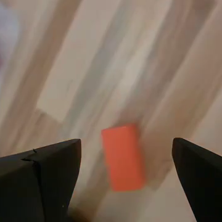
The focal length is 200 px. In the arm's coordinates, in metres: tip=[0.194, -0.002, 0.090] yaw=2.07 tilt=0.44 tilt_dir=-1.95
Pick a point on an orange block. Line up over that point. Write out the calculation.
Orange block: pixel (123, 156)
Where the gripper would land: (147, 129)
Offset right in the image ~ -0.021 m
Offset up in the image ~ -0.025 m
Image right, in the arm's axes = (cos(yaw), sin(yaw)) = (cos(2.07), sin(2.07)) = (-0.479, 0.878)
Image up, in the arm's axes = (-sin(yaw), cos(yaw)) = (-0.878, -0.479)
Move = offset right * image right + offset up * image up = -0.021 * (-0.479, 0.878) + (-0.025) * (-0.878, -0.479) = (0.032, -0.006) m
Target = tip + move = (0.194, -0.002) + (0.032, -0.006) = (0.226, -0.008) m
Distance to move = sqrt(0.032**2 + (-0.006)**2) = 0.033 m
Lined up before moving (within 0.02 m)? 0.033 >= 0.02, so no
